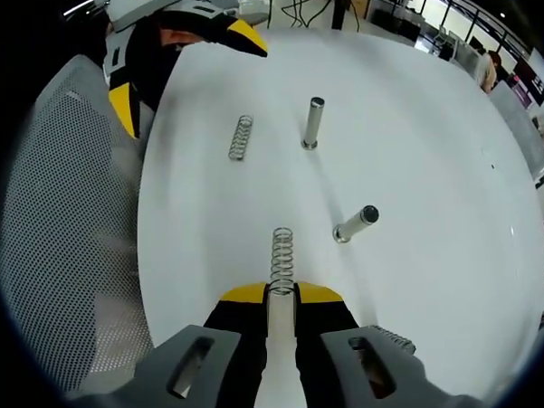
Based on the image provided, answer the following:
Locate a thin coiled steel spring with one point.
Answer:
[282, 249]

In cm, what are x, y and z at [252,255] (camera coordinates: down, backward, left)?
(4.2, -15.2, 1.6)

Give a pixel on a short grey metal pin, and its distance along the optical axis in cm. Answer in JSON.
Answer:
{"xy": [354, 223], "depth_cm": 11.7}

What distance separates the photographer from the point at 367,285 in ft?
0.451

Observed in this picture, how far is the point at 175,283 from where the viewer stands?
143 millimetres

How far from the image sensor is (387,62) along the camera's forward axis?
0.278 m

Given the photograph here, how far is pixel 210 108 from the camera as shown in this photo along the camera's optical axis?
0.716 ft

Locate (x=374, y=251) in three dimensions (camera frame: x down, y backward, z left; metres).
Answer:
(0.042, -0.147, -0.089)

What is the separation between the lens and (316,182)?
173mm

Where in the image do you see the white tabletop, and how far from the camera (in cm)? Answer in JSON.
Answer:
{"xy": [412, 123], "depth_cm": 20.5}

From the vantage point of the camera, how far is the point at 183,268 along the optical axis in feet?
0.486

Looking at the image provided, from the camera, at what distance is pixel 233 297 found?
0.089 meters

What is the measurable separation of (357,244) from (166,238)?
17.2cm

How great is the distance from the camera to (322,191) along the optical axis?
0.170m

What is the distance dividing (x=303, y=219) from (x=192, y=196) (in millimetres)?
105

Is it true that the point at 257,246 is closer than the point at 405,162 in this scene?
Yes

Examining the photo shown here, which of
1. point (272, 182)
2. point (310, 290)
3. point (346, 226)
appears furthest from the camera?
point (272, 182)

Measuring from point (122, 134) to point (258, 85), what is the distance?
19.9 cm

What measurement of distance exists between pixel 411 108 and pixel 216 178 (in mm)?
307
